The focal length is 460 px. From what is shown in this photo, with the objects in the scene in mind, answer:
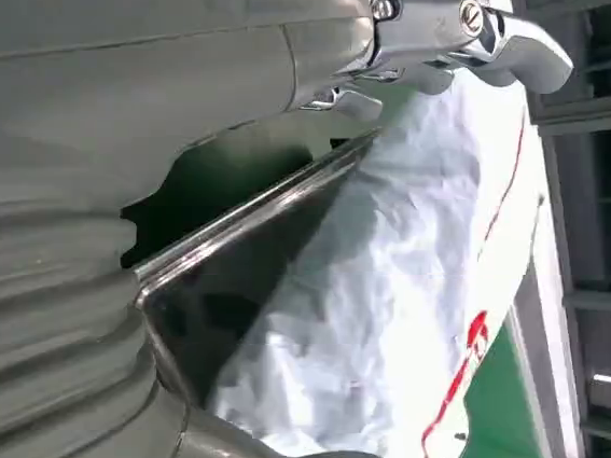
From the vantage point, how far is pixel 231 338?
10.03 inches

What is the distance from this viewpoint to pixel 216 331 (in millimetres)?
247

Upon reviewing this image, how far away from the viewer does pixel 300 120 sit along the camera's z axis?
15.47 inches

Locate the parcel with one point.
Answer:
(392,305)

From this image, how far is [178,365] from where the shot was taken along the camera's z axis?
23.0 centimetres
